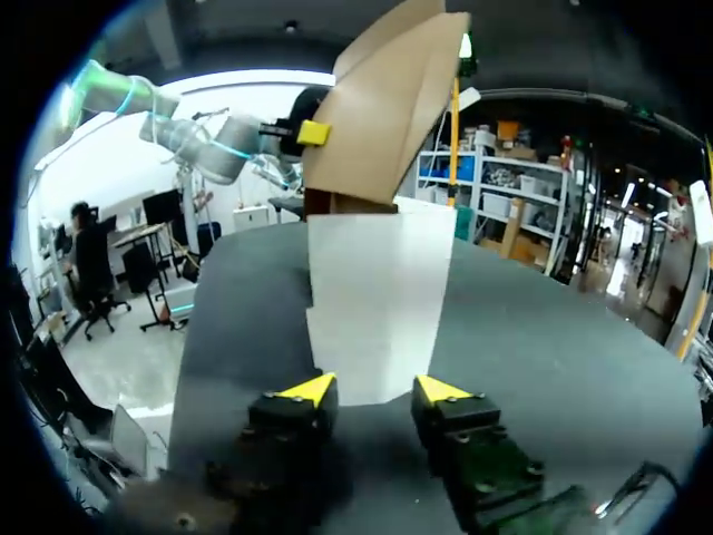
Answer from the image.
pixel (272, 220) z distance from camera - 2.605 m.
pixel (431, 391) vs pixel (558, 181) closest - Pixel (431, 391).
direct distance pixel (528, 313)–pixel (208, 265) - 0.584 m.
pixel (344, 458) vs pixel (203, 146) nearer - Pixel (344, 458).
greater camera distance (pixel (208, 265), pixel (528, 313)) - Pixel (208, 265).
spatial distance pixel (203, 146) to pixel (558, 181) - 2.986 m.
dist pixel (344, 458) to pixel (272, 220) - 2.915 m.
